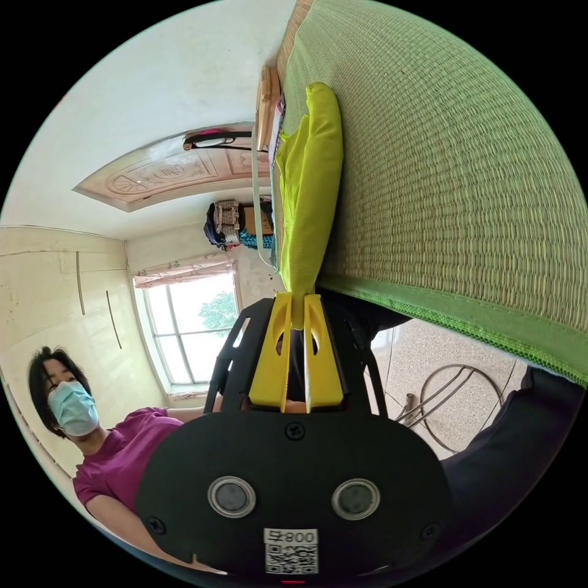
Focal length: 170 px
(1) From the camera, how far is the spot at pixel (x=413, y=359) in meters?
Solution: 0.925 m
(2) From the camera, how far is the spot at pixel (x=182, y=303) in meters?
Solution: 3.422 m
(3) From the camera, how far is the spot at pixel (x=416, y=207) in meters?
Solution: 0.126 m
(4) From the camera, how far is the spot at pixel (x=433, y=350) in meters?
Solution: 0.763 m
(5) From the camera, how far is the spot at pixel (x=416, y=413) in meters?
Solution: 0.808 m
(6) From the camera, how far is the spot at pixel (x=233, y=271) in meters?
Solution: 3.225 m
